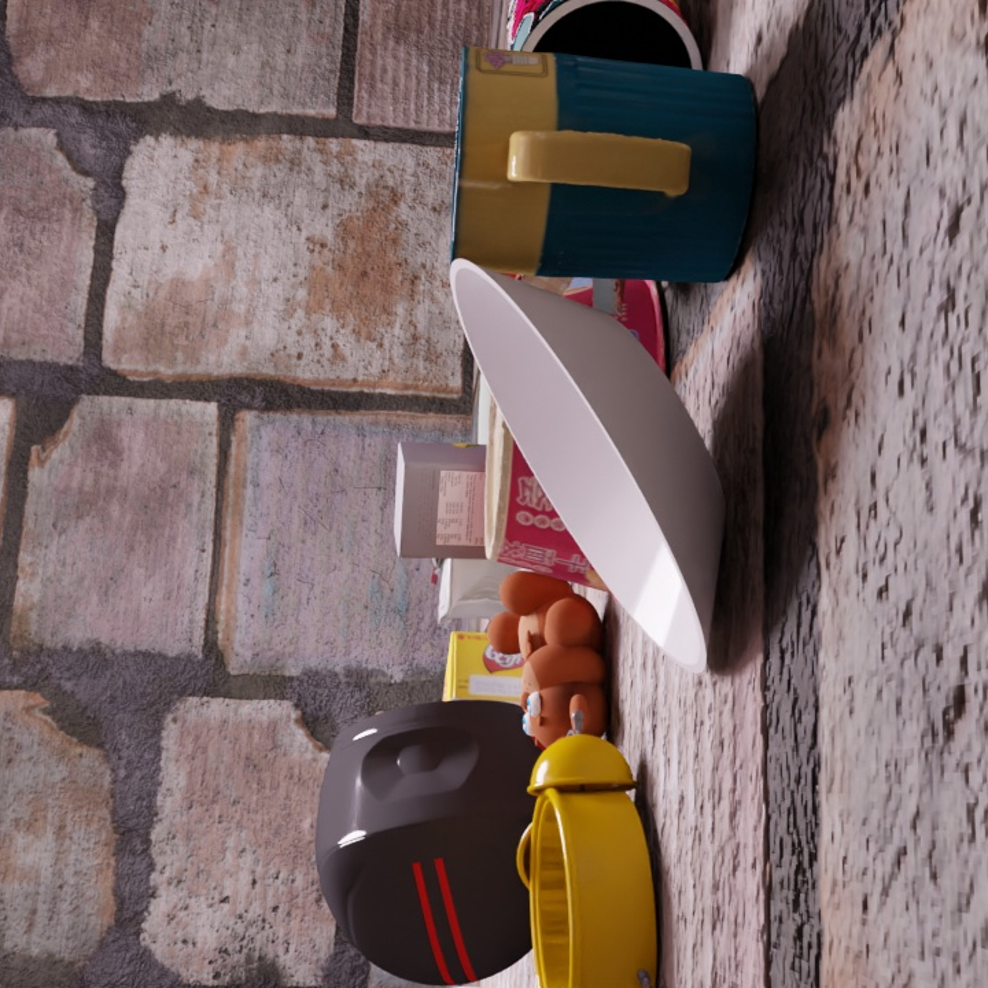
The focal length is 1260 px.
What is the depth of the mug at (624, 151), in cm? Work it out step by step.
Edge pixels: (455, 164), (755, 164)
Real size ≈ 11.0 cm
Size in the image = 755 − 455 = 300 px
Distance = focal length × real size / size in the image = 1260 × 11.0 / 300 = 46.2 cm
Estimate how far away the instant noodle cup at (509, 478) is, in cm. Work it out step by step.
Edge pixels: (597, 282), (517, 566)
Real size ≈ 15.6 cm
Size in the image = √((597 − 517)² + (566 − 282)²) = 295 px
Distance = focal length × real size / size in the image = 1260 × 15.6 / 295 = 66.6 cm
